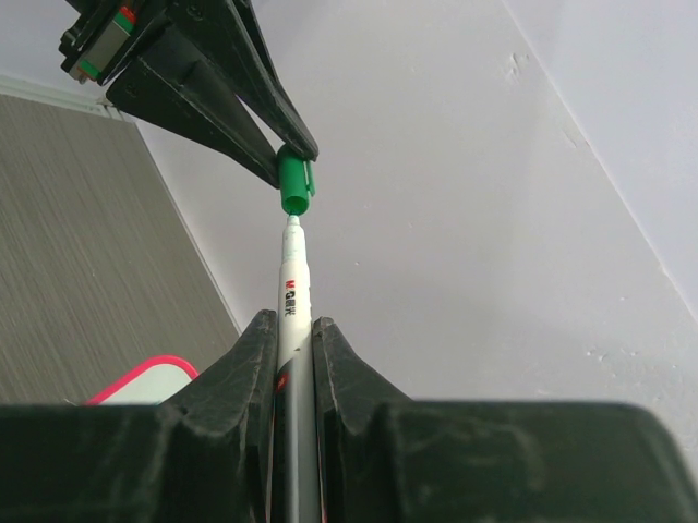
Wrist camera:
How much more distant than the white marker at x=293, y=294 is the spot at x=201, y=267, in cm? Answer in a sentence. -> From the viewpoint, the spot at x=201, y=267 is farther than the white marker at x=293, y=294 by approximately 63.3 centimetres.
Order the spot at x=331, y=399 and the cap at x=295, y=183 by distance to the camera: which is closest? Answer in a sentence. -> Of the spot at x=331, y=399 and the cap at x=295, y=183, the shallower in depth is the spot at x=331, y=399.
Which one is more in the foreground, the spot at x=620, y=142 or the spot at x=194, y=227? Answer in a sentence. -> When the spot at x=620, y=142 and the spot at x=194, y=227 are compared by distance to the camera, the closer is the spot at x=620, y=142.
Range to the spot at x=387, y=311, in cm? Answer in a sentence. -> The distance between the camera and the spot at x=387, y=311 comes out to 71.7 centimetres.
In this image, which is closer: the spot at x=490, y=28 or the spot at x=271, y=441? Answer in a sentence. -> Of the spot at x=490, y=28 and the spot at x=271, y=441, nearest the camera position is the spot at x=271, y=441.
